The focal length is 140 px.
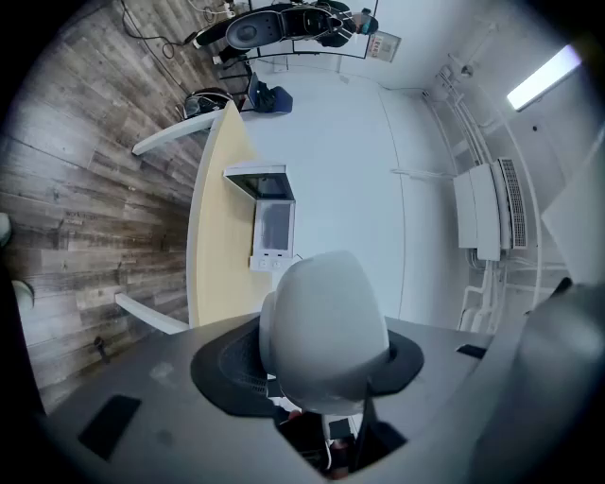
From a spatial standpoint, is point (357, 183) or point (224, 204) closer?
point (224, 204)

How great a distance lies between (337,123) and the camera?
4.481 feet

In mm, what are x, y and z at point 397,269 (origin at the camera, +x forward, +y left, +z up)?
(1304, -958, -296)

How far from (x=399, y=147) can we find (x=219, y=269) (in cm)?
209.5

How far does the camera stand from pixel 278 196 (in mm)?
726

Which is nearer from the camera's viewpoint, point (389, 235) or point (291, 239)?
point (291, 239)

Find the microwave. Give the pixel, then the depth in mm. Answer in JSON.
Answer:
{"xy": [268, 223], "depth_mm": 779}

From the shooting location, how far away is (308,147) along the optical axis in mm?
1359

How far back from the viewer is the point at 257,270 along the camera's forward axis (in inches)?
28.58

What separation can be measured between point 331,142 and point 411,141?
3.617ft

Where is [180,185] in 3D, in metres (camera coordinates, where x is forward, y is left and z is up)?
(0.918, 1.030, 0.461)

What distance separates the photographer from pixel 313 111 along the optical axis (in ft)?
4.508

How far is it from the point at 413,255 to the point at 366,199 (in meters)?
0.791

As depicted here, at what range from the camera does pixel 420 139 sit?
134.7cm

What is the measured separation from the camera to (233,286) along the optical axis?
22.97 inches

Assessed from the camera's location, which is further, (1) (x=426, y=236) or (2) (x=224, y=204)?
(1) (x=426, y=236)

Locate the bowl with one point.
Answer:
(326, 326)

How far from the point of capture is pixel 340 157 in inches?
53.22

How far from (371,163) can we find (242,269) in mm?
1585
